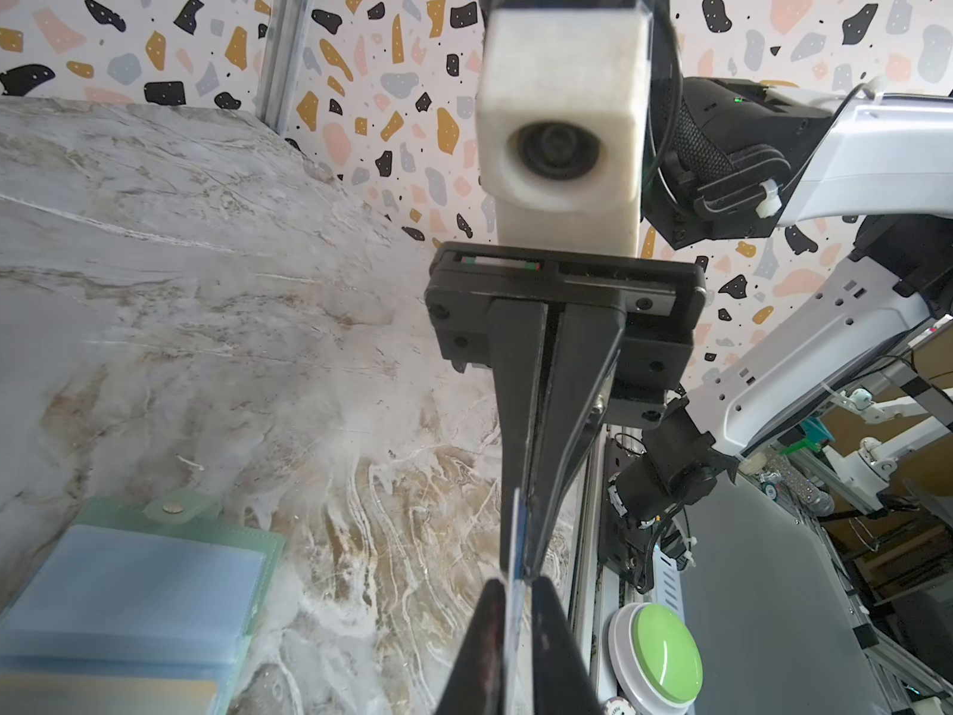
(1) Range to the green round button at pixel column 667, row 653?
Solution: 35.1cm
